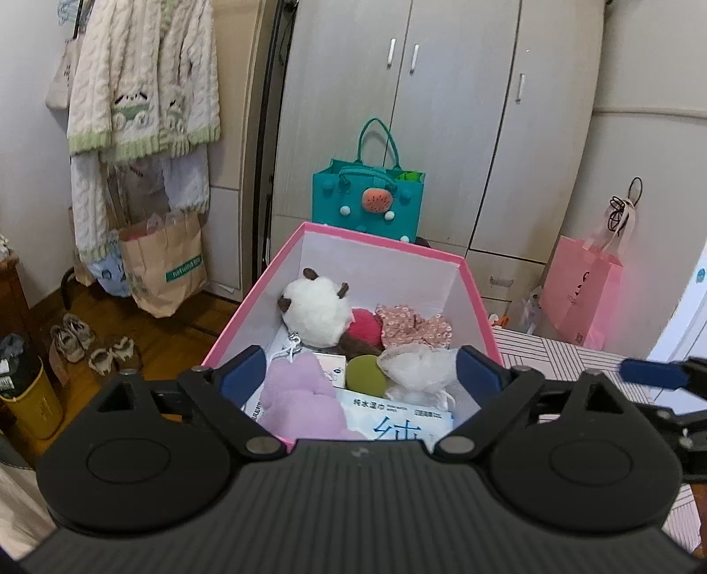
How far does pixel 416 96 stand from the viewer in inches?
35.59

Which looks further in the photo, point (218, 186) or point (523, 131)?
point (218, 186)

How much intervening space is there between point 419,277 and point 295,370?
0.695ft

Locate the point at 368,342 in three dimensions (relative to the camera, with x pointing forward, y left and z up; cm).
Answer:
(34.1, -1.1, -7.3)

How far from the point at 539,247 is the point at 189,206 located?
1.336 meters

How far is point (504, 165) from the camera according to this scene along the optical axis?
98.2 centimetres

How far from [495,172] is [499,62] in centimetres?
37.9

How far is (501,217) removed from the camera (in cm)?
107.0

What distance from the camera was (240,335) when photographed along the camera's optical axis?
239 mm

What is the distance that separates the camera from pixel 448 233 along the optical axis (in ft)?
3.650

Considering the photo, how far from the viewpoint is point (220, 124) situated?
1068 millimetres

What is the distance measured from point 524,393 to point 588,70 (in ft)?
4.158

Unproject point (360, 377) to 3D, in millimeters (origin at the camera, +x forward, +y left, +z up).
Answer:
(300, -3, -99)

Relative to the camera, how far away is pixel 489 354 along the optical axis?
0.254 meters

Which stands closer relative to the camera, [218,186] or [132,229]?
[132,229]

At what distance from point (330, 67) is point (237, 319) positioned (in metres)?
0.927

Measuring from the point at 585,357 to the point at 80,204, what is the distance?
4.029 ft

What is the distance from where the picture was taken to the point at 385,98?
2.997 ft

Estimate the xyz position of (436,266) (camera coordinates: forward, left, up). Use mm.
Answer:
(400, -98, 7)

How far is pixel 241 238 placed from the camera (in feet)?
4.219

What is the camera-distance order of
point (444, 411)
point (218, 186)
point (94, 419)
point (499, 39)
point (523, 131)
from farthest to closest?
1. point (218, 186)
2. point (523, 131)
3. point (499, 39)
4. point (444, 411)
5. point (94, 419)

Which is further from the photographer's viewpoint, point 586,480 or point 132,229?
point 132,229

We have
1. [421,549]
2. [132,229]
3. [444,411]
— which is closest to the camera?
[421,549]
